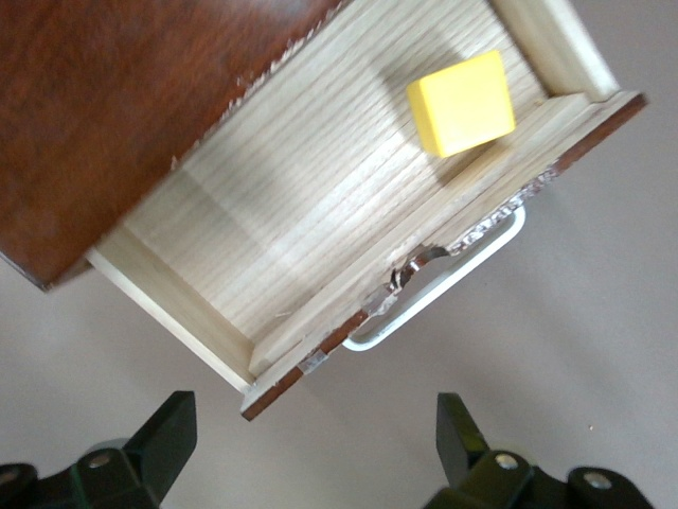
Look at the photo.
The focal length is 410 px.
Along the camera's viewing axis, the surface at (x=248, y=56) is 20.1 cm out.
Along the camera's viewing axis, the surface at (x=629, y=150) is 41.7 cm out.
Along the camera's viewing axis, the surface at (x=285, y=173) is 30.4 cm out.
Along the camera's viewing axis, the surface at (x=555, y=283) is 45.5 cm out.
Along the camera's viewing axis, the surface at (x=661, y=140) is 41.4 cm out.
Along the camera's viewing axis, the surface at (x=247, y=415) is 29.7 cm out.
